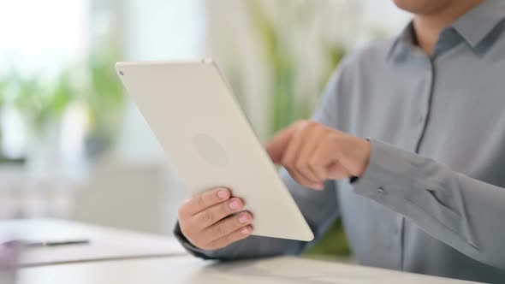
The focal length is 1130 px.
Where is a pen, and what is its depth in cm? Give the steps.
Pixel: (56, 243)
Edges: (24, 245), (89, 241)
Size in pixels = √((89 - 24)² + (245 - 241)²) = 65 px
Physical size ≈ 9.1 cm
Distance = focal length × physical size / size in pixels = 1130 × 9.1 / 65 = 158.2 cm
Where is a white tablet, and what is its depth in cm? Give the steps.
Pixel: (211, 139)
Edges: (141, 62), (305, 240)
Size in pixels = √((305 - 141)² + (240 - 62)²) = 242 px
Physical size ≈ 26.3 cm
Distance = focal length × physical size / size in pixels = 1130 × 26.3 / 242 = 122.8 cm
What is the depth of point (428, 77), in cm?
150.8
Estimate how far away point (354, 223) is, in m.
1.574
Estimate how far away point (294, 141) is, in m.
1.206
